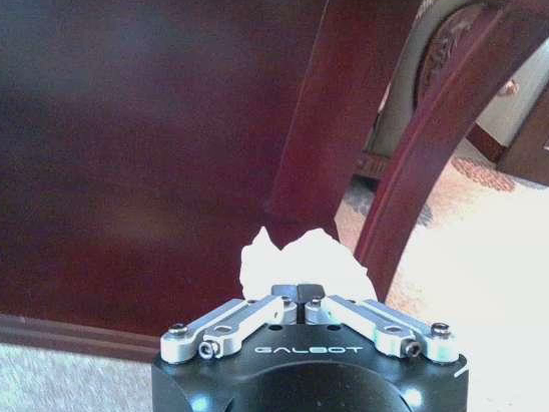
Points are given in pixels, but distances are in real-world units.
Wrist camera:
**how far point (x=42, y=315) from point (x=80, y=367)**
about 10.6 cm

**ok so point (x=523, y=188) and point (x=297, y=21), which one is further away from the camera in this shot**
point (x=523, y=188)

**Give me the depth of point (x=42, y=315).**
about 63.9 cm

